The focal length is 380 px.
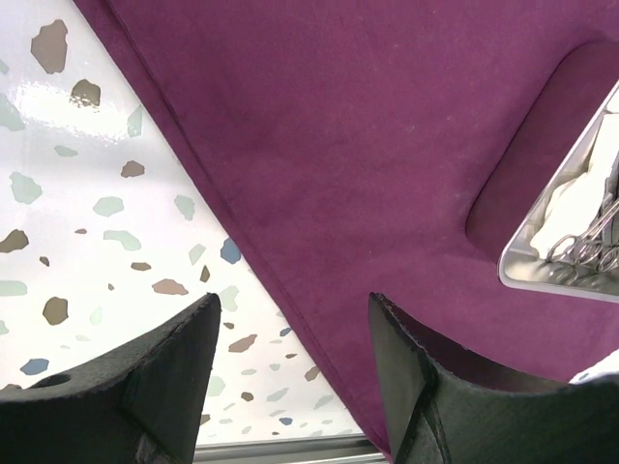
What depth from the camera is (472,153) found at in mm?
240

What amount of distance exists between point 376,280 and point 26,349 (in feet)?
0.727

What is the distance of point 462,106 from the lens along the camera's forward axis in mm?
220

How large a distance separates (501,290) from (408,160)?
17.1cm

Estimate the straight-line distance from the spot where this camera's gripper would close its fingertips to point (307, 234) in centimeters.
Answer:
8.9

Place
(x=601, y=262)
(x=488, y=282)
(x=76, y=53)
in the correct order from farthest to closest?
1. (x=601, y=262)
2. (x=488, y=282)
3. (x=76, y=53)

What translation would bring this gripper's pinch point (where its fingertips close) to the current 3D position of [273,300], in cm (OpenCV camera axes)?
(-2.0, 1.9, 10.5)

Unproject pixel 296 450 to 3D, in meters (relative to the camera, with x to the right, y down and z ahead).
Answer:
(-0.019, 0.210, 0.364)

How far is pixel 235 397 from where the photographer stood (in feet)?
0.969

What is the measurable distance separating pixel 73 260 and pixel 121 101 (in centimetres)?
8.9

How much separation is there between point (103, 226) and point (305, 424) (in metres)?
0.258

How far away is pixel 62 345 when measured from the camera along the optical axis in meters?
0.221

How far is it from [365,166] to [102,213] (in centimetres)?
14.3

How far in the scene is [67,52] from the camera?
14.9cm

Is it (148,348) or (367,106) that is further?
(367,106)

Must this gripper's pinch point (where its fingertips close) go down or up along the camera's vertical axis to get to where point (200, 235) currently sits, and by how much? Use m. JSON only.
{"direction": "up", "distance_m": 0.024}

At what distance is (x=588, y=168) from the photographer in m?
0.278

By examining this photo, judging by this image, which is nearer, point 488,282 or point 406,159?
point 406,159

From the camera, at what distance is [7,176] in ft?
0.543

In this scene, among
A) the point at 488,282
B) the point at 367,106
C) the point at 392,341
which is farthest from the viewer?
the point at 488,282

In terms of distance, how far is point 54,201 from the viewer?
6.98 inches

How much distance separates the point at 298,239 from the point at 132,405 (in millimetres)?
163

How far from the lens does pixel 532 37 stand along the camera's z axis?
21.1 cm

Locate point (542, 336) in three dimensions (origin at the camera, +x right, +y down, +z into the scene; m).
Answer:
(0.241, 0.108, 0.398)

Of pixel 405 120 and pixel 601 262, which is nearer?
pixel 405 120

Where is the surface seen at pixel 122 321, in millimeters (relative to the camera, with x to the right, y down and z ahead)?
(-116, 52, 224)

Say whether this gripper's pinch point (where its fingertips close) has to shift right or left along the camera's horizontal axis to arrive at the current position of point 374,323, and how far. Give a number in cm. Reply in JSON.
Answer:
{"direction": "right", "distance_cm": 2.9}
